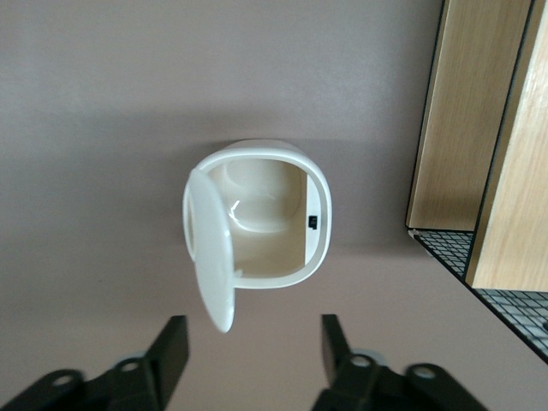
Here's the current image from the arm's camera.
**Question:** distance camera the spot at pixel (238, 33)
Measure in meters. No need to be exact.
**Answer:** Close to 0.37 meters.

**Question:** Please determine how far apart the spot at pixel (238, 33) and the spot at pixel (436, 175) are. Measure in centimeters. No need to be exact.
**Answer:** approx 28 centimeters

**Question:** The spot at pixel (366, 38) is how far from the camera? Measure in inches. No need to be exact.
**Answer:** 14 inches or so.

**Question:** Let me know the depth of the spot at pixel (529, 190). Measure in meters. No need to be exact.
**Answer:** About 0.25 meters from the camera.

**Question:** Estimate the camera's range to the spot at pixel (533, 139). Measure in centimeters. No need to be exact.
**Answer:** 24 centimeters, roughly.

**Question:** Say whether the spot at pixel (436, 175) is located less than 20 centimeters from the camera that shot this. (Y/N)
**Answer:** N

